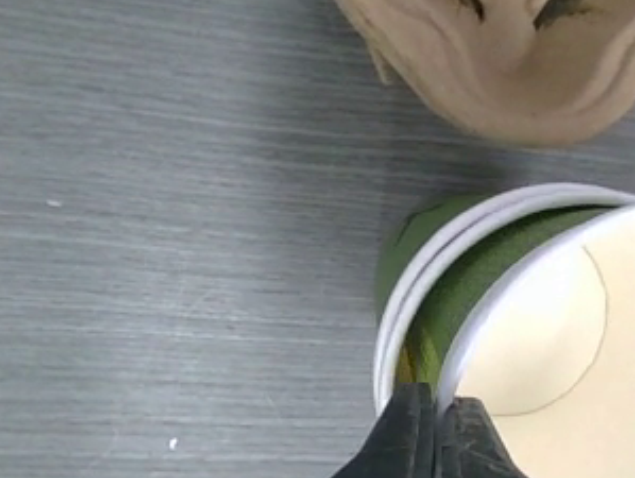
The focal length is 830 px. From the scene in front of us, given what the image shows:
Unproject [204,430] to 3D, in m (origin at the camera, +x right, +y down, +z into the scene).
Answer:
(-0.039, 0.069, 0.302)

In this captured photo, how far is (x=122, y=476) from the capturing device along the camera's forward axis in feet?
0.995

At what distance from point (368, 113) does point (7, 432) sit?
0.164 meters

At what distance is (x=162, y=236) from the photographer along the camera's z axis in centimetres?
29.1

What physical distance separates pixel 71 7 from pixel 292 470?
0.172 m

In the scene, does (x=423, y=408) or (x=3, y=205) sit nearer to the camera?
(x=423, y=408)

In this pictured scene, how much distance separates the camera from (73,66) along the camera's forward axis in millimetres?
281

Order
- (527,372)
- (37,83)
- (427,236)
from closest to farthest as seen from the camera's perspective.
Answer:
1. (527,372)
2. (427,236)
3. (37,83)

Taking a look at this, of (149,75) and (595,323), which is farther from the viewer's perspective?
(149,75)

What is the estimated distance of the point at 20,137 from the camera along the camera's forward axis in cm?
28.4

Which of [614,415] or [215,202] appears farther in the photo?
[215,202]

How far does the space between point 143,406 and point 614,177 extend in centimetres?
18.8

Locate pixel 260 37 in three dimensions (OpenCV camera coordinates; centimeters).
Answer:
(-1.7, -6.5, 28.2)

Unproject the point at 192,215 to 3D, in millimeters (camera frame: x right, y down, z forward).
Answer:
(-41, -7, 290)

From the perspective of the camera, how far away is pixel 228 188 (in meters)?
0.289

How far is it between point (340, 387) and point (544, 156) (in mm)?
112

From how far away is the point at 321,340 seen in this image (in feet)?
0.984

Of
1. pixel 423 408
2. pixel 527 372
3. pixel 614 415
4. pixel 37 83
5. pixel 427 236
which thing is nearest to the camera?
pixel 423 408

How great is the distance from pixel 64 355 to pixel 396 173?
0.129 m

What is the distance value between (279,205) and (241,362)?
5.7 cm

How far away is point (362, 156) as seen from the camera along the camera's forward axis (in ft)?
0.952

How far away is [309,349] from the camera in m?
0.300

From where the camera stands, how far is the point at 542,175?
0.294 m
